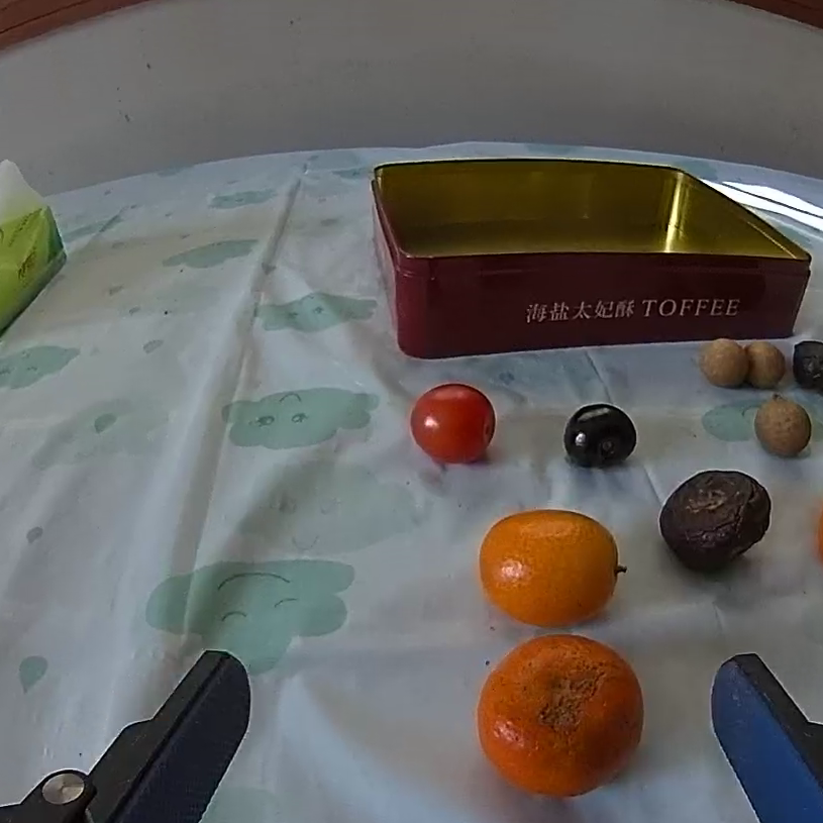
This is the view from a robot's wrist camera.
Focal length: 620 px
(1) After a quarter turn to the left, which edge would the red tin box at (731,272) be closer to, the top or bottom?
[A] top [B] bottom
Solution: A
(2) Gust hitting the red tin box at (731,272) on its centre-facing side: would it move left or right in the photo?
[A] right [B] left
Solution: A
